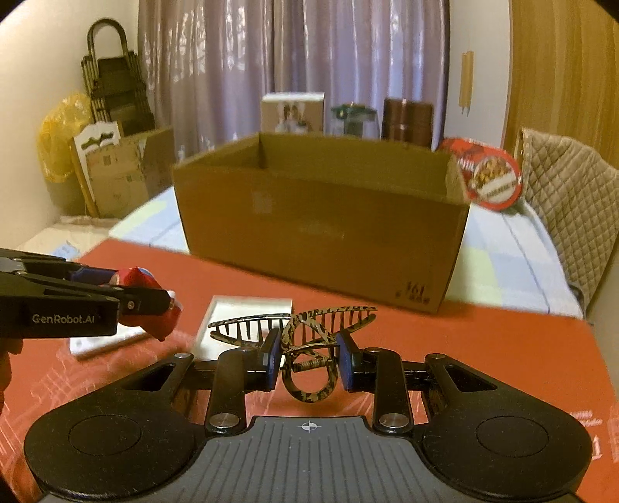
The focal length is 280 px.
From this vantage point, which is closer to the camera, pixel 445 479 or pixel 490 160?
pixel 445 479

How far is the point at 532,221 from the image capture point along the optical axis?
0.458m

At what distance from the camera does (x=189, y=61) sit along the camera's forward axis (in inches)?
51.11

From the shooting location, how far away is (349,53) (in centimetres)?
113.1

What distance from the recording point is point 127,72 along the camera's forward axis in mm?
1316

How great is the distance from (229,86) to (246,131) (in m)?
0.295

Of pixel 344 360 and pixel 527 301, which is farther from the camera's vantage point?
pixel 527 301

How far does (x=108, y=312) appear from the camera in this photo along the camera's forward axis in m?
0.115

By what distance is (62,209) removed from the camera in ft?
3.950

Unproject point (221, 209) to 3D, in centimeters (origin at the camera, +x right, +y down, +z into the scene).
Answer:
(-9.9, -6.6, 31.6)

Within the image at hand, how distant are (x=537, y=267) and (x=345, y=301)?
12.67 inches

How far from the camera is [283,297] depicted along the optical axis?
31.8 cm

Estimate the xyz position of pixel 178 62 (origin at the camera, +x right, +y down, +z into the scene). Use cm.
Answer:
(-79.7, -126.2, 131.8)

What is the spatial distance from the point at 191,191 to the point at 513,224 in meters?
0.558

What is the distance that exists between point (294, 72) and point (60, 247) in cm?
131.6

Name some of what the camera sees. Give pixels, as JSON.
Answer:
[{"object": "flat white rectangular plastic tray", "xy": [247, 313]}]

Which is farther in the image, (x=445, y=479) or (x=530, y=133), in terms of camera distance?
(x=530, y=133)

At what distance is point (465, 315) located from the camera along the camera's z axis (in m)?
0.287
